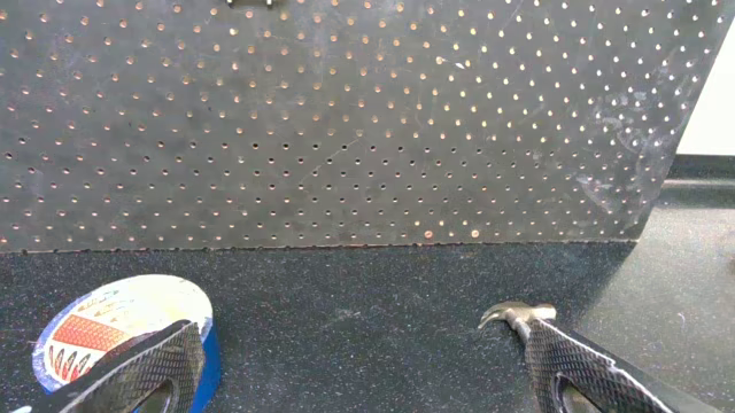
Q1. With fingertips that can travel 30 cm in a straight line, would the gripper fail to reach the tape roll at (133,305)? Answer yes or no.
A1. no

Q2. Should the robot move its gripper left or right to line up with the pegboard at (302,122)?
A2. left

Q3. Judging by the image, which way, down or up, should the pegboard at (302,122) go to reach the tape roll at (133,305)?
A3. down

